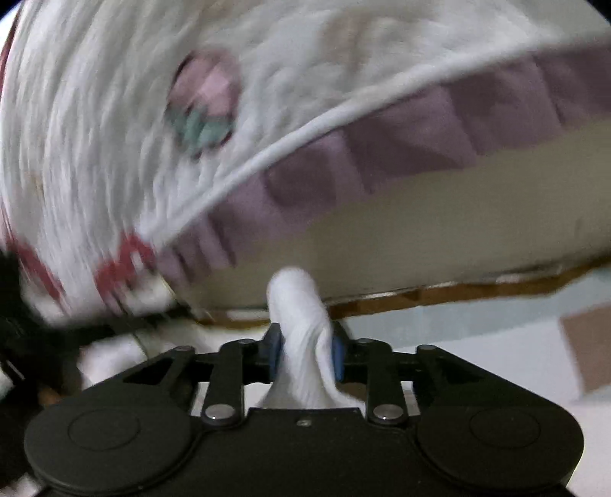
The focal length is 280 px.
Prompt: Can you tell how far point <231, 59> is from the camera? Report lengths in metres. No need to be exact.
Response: 0.13

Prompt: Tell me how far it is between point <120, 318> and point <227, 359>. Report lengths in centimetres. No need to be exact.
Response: 38

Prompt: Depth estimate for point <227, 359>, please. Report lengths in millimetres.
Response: 83

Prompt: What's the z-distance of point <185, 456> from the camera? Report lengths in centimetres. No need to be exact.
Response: 4

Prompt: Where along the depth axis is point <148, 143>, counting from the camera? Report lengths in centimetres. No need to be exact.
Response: 18

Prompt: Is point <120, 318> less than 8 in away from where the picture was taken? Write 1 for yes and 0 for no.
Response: 0

